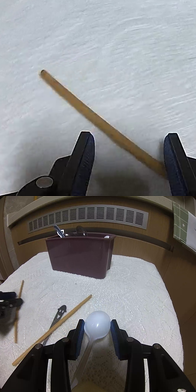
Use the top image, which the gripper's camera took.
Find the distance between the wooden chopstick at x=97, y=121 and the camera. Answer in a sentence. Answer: The distance from the camera to the wooden chopstick at x=97, y=121 is 14.3 centimeters.
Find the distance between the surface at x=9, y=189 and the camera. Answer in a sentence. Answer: The distance from the camera to the surface at x=9, y=189 is 12.7 centimeters.
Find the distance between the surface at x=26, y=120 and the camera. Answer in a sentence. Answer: The distance from the camera to the surface at x=26, y=120 is 15.1 centimeters.
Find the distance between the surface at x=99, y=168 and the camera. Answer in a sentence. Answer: The distance from the camera to the surface at x=99, y=168 is 12.7 centimeters.
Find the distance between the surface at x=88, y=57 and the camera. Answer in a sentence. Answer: The distance from the camera to the surface at x=88, y=57 is 17.2 centimeters.
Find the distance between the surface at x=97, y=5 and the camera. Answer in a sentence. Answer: The distance from the camera to the surface at x=97, y=5 is 20.4 centimeters.
